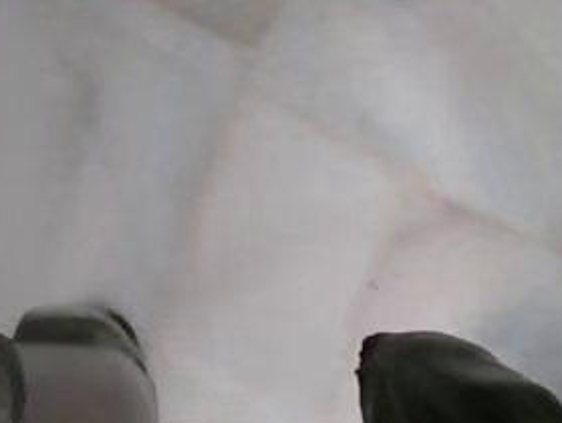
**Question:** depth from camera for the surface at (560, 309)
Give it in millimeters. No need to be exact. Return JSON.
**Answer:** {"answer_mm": 671}

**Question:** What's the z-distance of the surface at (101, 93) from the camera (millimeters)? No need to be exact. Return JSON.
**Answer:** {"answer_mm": 615}

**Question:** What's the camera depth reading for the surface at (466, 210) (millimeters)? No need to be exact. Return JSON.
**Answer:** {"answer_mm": 661}

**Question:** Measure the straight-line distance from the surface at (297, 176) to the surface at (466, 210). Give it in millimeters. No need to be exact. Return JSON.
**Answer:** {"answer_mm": 136}

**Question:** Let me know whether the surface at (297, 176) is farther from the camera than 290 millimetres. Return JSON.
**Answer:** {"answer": true}

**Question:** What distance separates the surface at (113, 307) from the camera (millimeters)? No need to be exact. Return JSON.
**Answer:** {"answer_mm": 609}

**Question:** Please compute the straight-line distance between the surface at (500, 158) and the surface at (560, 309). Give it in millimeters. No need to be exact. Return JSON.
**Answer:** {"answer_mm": 128}

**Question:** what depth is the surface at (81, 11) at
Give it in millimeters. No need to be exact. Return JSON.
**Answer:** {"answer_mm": 617}

